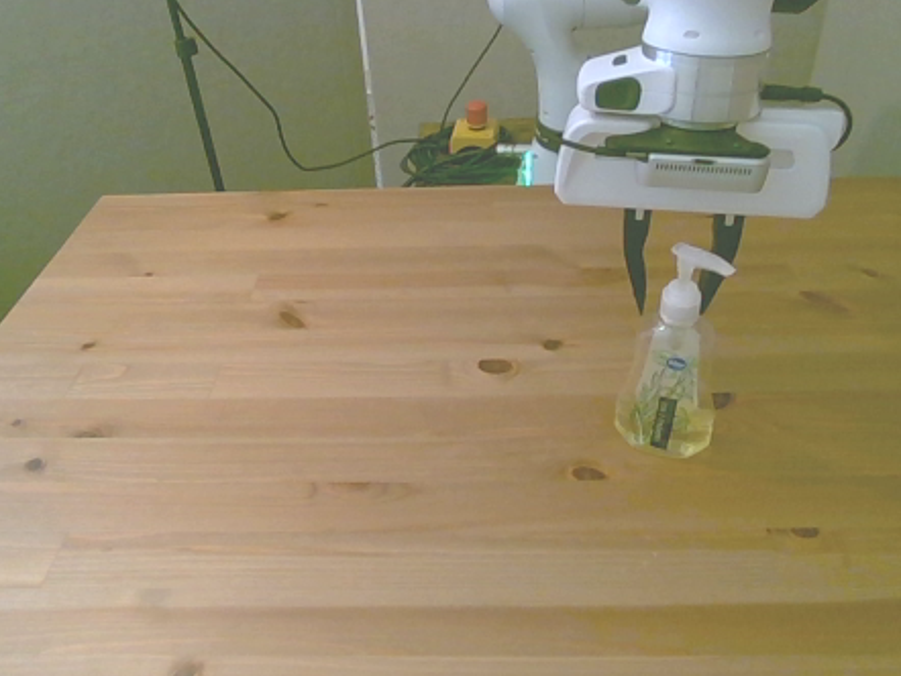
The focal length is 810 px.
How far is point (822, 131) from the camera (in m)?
0.563
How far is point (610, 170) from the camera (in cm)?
59.9
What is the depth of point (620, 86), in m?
0.554
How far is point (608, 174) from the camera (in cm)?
60.1
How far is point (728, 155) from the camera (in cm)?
58.3
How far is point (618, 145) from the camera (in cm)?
59.2
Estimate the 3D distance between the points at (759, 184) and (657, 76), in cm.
11.8
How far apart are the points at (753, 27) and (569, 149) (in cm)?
14.7
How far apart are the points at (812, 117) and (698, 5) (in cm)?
12.6
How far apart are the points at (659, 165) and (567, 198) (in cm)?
7.2
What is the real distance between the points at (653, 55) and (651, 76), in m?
0.015
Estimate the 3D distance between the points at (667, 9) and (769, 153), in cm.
13.2
